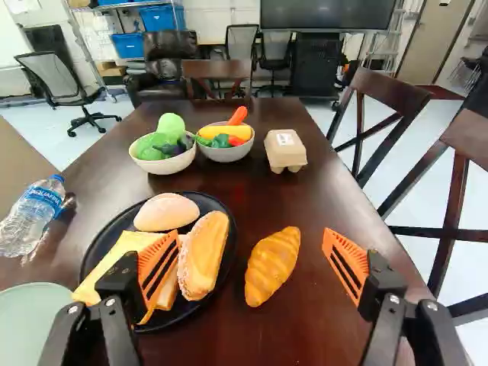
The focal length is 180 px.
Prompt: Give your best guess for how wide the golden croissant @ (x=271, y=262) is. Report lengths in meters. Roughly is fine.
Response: That'd be about 0.06 m.

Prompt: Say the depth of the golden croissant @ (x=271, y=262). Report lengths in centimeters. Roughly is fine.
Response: 26 cm or so.

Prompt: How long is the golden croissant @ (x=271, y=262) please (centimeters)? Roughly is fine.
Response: Roughly 14 cm at its longest.

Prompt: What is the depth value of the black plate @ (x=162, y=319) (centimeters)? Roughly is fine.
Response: Its depth is about 24 cm.

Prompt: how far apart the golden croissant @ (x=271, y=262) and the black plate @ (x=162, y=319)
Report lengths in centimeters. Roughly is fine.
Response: 16 cm or so.

